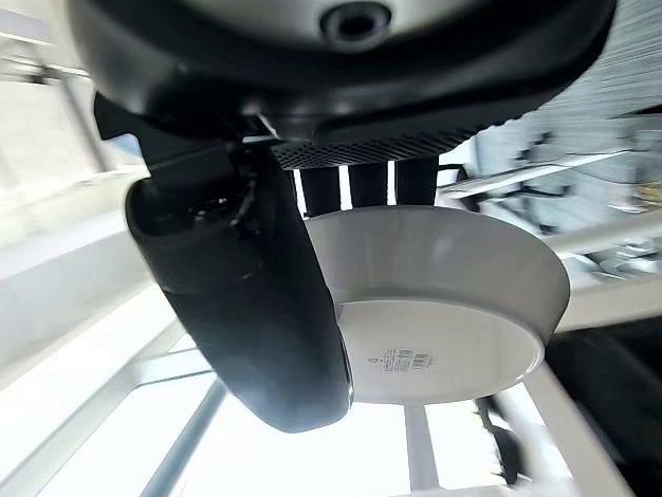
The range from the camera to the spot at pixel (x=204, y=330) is 2.6 inches.
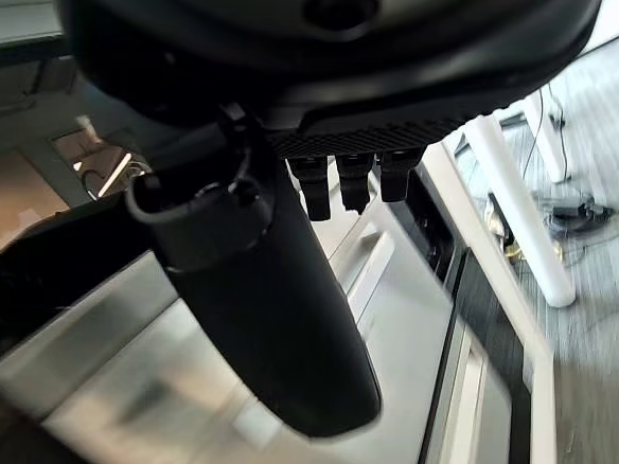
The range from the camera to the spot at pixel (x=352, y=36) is 1.8 inches.
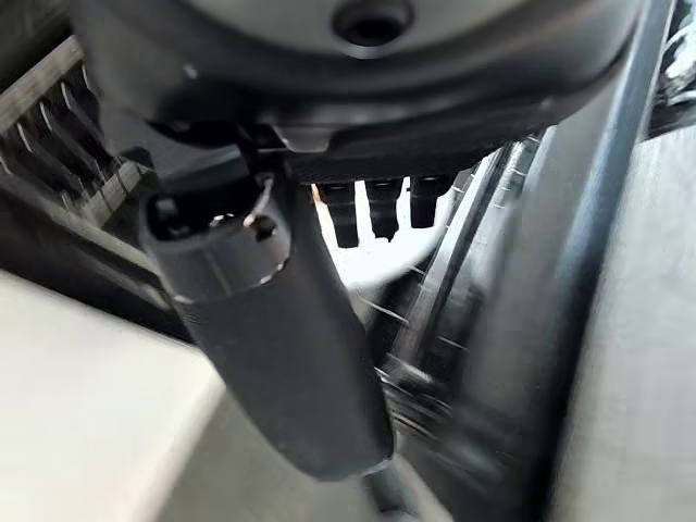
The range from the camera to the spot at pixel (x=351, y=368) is 3.0 inches.
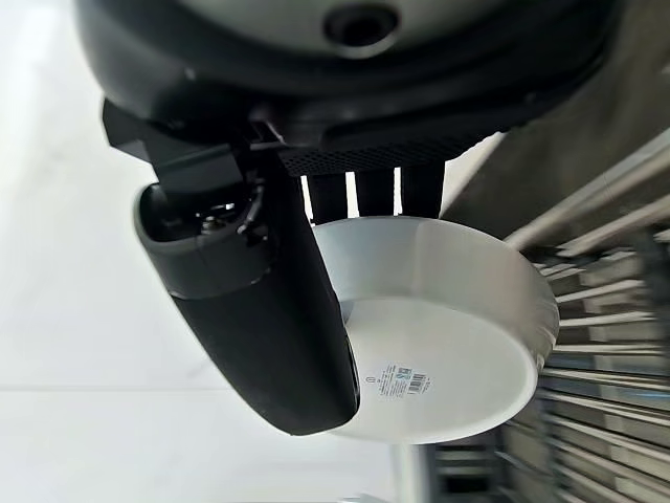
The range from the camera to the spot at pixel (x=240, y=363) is 2.7 inches.
